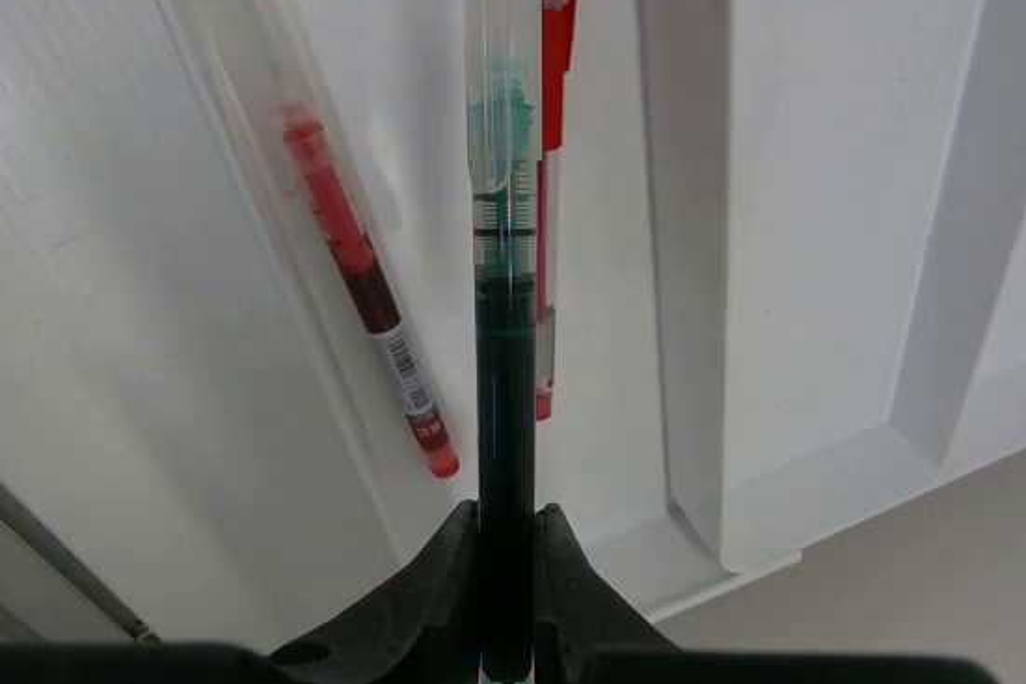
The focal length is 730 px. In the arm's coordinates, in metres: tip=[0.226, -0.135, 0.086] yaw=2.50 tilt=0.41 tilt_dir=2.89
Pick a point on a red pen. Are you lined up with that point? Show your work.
Red pen: at (561, 45)
Spot straight below the gripper: (418, 331)
Error right in the image ≈ 0.039 m
Error up in the image ≈ 0.070 m
Image right, in the arm's axes = (cos(yaw), sin(yaw)) = (cos(2.50), sin(2.50)) = (-0.801, 0.598)
Image up, in the arm's axes = (-sin(yaw), cos(yaw)) = (-0.598, -0.801)
Move = error right * image right + error up * image up = 0.039 * (-0.801, 0.598) + 0.070 * (-0.598, -0.801) = (-0.073, -0.033) m
Goal = tip + move = (0.226, -0.135) + (-0.073, -0.033) = (0.153, -0.168) m
Distance to move = sqrt((-0.073)^2 + (-0.033)^2) = 0.080 m
Lined up (within 0.02 m)? 0.080 >= 0.02, so no
